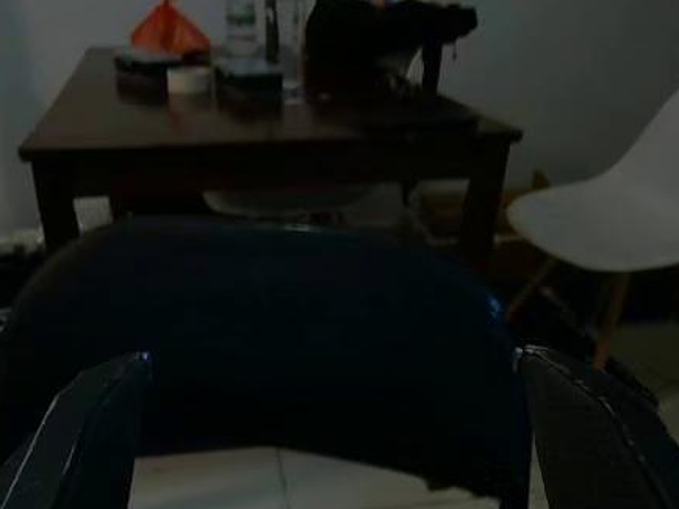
- which of pixel (247, 52) and pixel (329, 284) does the camera see from farther away
Reply in plain English.
- My answer is pixel (247, 52).
- Which has more distance from the camera: pixel (639, 407) or pixel (202, 71)? Reply in plain English.
- Pixel (202, 71) is further.
- is pixel (125, 505) nearer to camera compared to pixel (418, 118)
- Yes
- 230 centimetres: is pixel (282, 508) farther than that from the camera?
- No
- Pixel (418, 118) is how far from pixel (282, 508)? I need it in cm. Reply in plain English.
- Approximately 70.7 centimetres.
